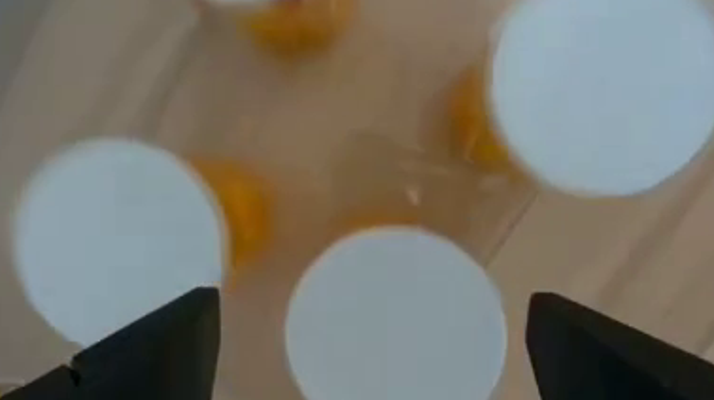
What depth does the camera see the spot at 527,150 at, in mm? 111 mm
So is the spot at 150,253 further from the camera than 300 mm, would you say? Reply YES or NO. NO
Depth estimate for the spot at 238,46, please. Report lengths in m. 0.186 m
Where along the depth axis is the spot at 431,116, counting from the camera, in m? 0.186 m
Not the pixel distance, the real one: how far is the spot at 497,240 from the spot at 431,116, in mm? 42 mm
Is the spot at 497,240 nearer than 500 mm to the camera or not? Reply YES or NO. YES
